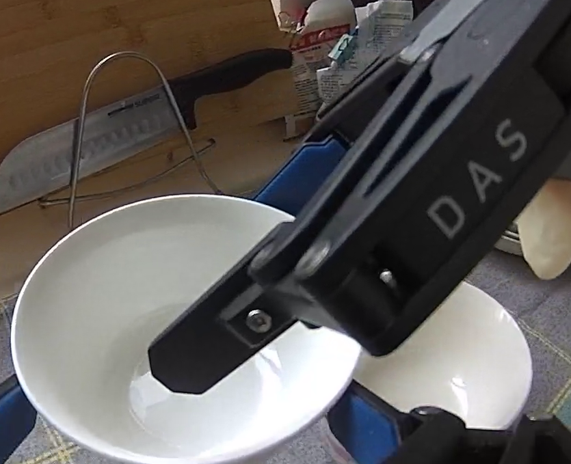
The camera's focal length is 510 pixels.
Measured from the camera, the spot at pixel 152,165 is 51 cm away.
The vector from the spot at pixel 90,141 to the bamboo cutting board at 67,27 has a length of 10 cm.
The distance from the camera to the white bowl at 120,294 comes out to 18 cm.
The z-distance from the camera to the spot at pixel 165,54 is 41 cm.
As far as I can tell, the bamboo cutting board at 67,27 is 36 cm from the camera.
